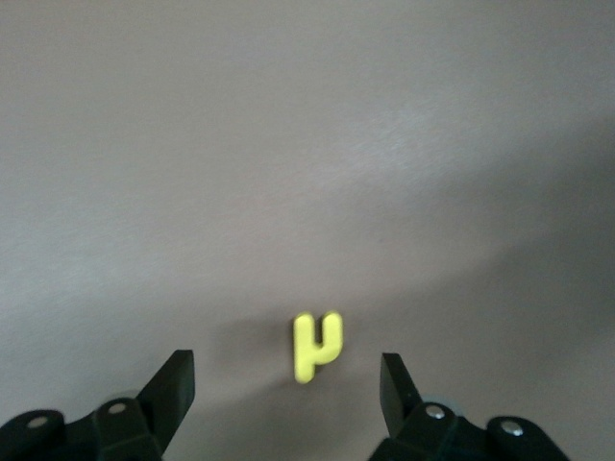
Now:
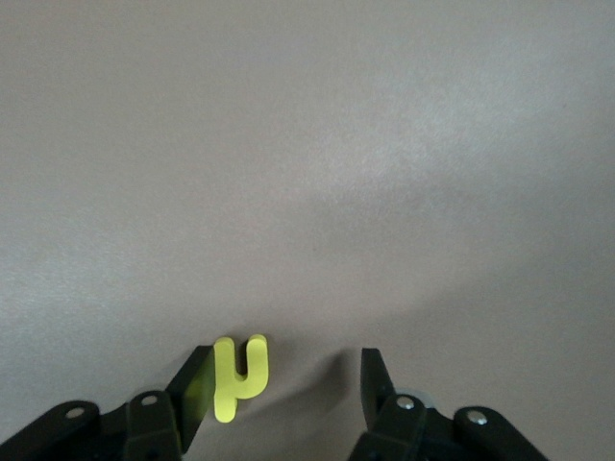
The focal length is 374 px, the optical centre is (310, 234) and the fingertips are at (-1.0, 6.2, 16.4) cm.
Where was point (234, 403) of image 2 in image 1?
[312, 368]
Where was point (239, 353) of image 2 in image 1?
[317, 325]
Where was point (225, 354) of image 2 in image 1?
[304, 327]
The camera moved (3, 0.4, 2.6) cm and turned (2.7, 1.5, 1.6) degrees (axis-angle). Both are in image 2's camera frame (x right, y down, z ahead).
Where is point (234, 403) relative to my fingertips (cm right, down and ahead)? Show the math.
In image 1: (312, 368)
Lens distortion: small
Without the rotation = (312, 368) rotated by (-2.7, -1.5, -1.6) degrees = (306, 388)
Parallax in x = 306 - 234 = 72 px
Pixels from centre = 306 - 310 = -4 px
Depth = (focal length * move right - pixels from centre * move ahead) / parallax = (374 * 3 - (-4) * 2.6) / 72 = (1122 - (-10.4)) / 72 = 1132.4 / 72 = 15.7 cm
Right of the camera = (x - centre x) * depth / focal length = (234 - 310) * 15.7 / 374 = -3.2 cm
Down from the camera = (y - centre y) * depth / focal length = (403 - 234) * 15.7 / 374 = 7.1 cm
Offset = (right, down, depth) - fingertips = (-3.2, 7.1, 15.7) - (-1.0, 6.2, 16.4) = (-2.2, 0.9, -0.7) cm
Between the fingers? maybe
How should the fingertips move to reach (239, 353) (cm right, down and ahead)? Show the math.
In image 1: (317, 325)
Lens distortion: small
Without the rotation = (317, 325) rotated by (-2.7, -1.5, -1.6) degrees = (310, 344)
Parallax in x = 310 - 239 = 71 px
Pixels from centre = 310 - 310 = 0 px
Depth = (focal length * move right - pixels from centre * move ahead) / parallax = (374 * 3 - 0 * 2.6) / 71 = (1122 - 0) / 71 = 1122 / 71 = 15.8 cm
Right of the camera = (x - centre x) * depth / focal length = (239 - 310) * 15.8 / 374 = -3.0 cm
Down from the camera = (y - centre y) * depth / focal length = (353 - 234) * 15.8 / 374 = 5.0 cm
Offset = (right, down, depth) - fingertips = (-3.0, 5.0, 15.8) - (-1.0, 6.2, 16.4) = (-2.0, -1.2, -0.6) cm
Between the fingers? maybe
